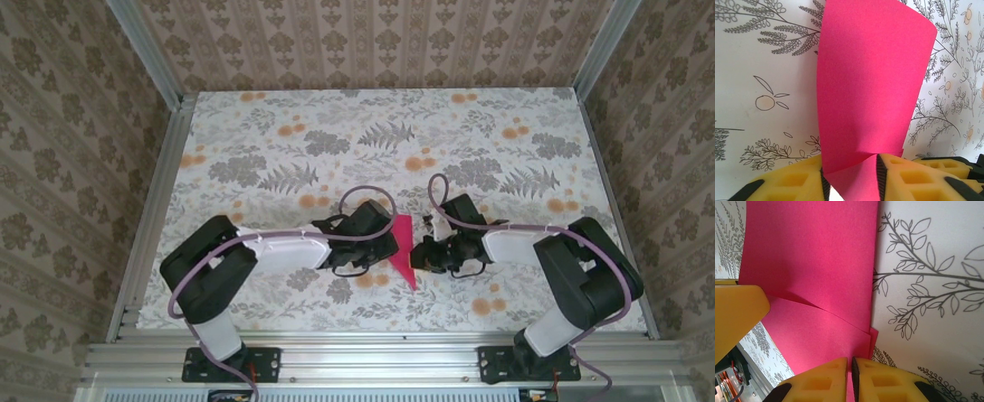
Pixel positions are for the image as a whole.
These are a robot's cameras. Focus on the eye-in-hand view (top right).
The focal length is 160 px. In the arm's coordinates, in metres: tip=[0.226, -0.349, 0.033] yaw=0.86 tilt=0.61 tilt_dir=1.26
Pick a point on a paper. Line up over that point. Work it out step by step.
Paper: at (870, 75)
Where the gripper would land: (849, 156)
Error right in the picture ≈ 0.018 m
Error up in the picture ≈ 0.048 m
Picture right, in the arm's axes = (cos(yaw), sin(yaw)) = (cos(0.86), sin(0.86)) = (0.652, 0.758)
Picture up, in the arm's axes = (-sin(yaw), cos(yaw)) = (-0.758, 0.652)
Move = error right · picture right + error up · picture up = 0.018 · (0.652, 0.758) + 0.048 · (-0.758, 0.652) = (-0.025, 0.045) m
New position = tip + move = (0.226, -0.349) + (-0.025, 0.045) = (0.201, -0.304) m
Distance to move = √((-0.025)² + 0.045²) = 0.051 m
Lined up to begin with (within 0.02 m)? 0.051 ≥ 0.02, so no
